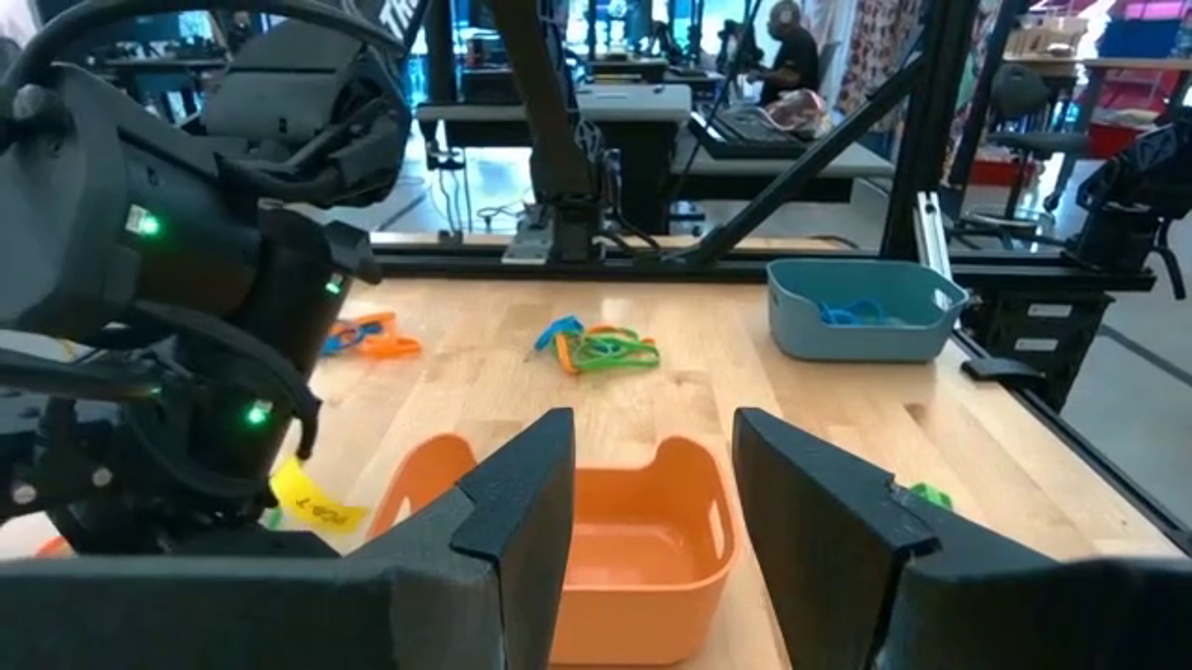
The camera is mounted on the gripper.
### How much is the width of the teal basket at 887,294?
0.151 meters

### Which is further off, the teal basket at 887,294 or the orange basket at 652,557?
The teal basket

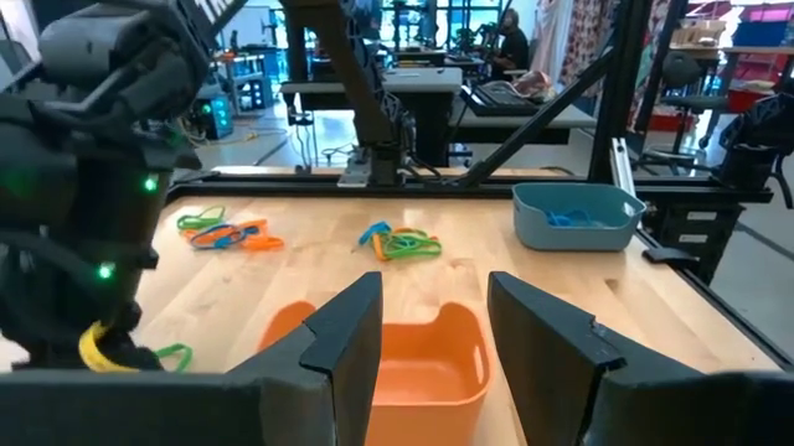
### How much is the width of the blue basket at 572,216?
0.150 meters

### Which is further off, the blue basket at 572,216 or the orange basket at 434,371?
The blue basket

